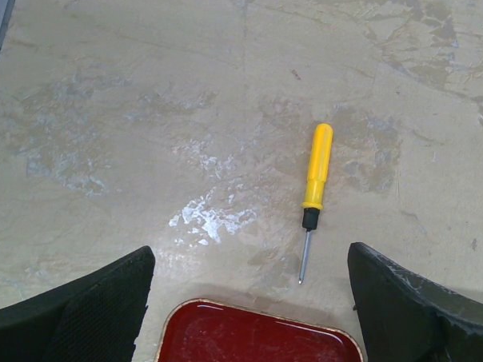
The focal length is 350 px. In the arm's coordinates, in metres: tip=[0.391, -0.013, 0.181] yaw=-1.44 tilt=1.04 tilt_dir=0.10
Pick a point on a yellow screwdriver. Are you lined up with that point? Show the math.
Yellow screwdriver: pixel (319, 161)
Going straight down, the gripper lands at: (249, 257)
Gap right in the picture ≈ 0.062 m
Gap up in the picture ≈ 0.086 m
Picture right, in the arm's axes = (cos(yaw), sin(yaw)) = (cos(-1.44), sin(-1.44)) = (0.130, -0.991)
Picture up, in the arm's axes = (-sin(yaw), cos(yaw)) = (0.991, 0.130)
Move = gap right × picture right + gap up × picture up = 0.062 × (0.130, -0.991) + 0.086 × (0.991, 0.130) = (0.093, -0.050) m
New position = tip + move = (0.391, -0.013) + (0.093, -0.050) = (0.484, -0.063) m
Length of the move = √(0.093² + (-0.050)²) = 0.106 m
Lined up (within 0.02 m)? 0.106 ≥ 0.02, so no
